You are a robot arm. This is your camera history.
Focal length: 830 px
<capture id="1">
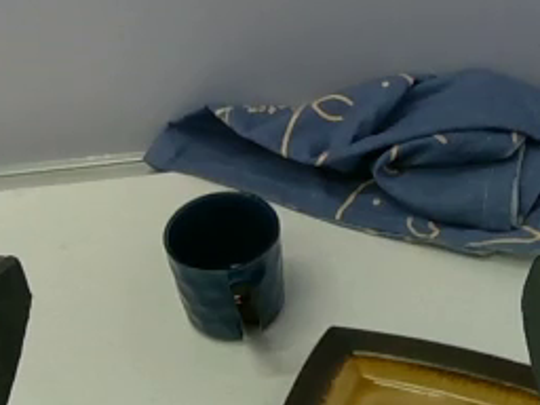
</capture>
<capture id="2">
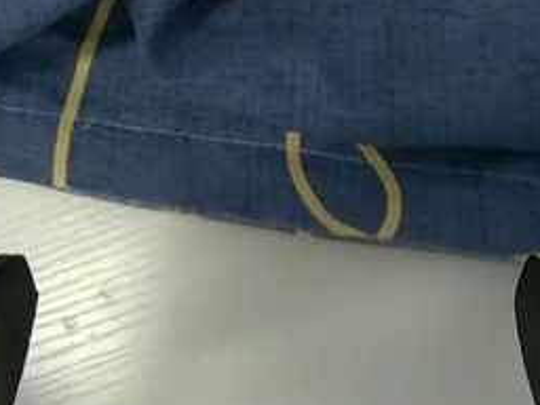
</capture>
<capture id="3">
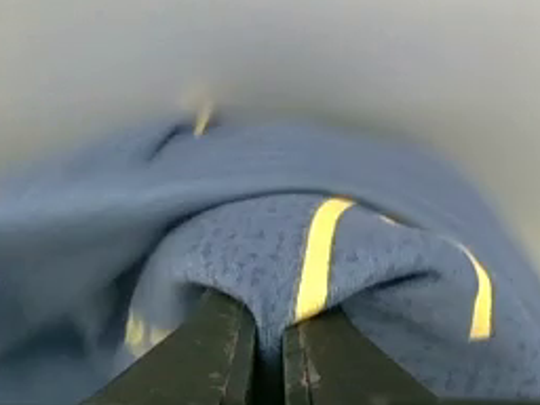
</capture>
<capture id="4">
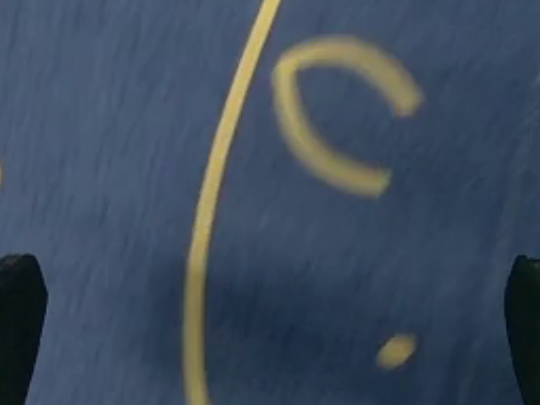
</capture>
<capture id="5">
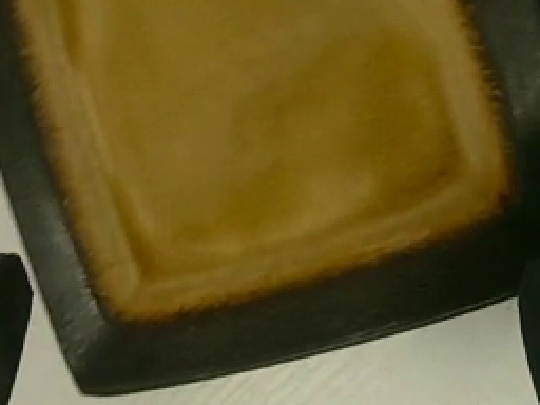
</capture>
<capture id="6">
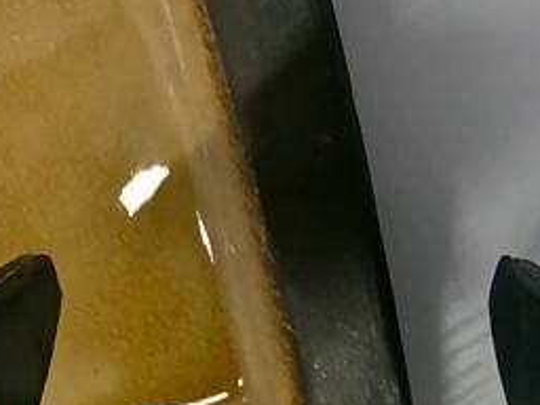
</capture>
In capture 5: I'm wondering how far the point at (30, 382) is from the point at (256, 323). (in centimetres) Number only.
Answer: 11.7
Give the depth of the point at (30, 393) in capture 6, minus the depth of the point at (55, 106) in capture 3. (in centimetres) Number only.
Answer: -8.5
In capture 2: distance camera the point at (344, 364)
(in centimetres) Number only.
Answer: 22.8
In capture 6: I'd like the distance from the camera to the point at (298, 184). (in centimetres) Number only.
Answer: 14.8
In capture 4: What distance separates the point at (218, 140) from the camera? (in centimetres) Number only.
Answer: 18.8
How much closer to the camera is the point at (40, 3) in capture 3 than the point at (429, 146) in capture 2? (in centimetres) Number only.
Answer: 2.9
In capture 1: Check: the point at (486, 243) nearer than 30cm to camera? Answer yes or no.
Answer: No.
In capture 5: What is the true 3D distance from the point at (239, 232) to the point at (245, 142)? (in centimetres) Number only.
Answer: 3.2
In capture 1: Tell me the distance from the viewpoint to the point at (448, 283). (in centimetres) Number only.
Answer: 68.2
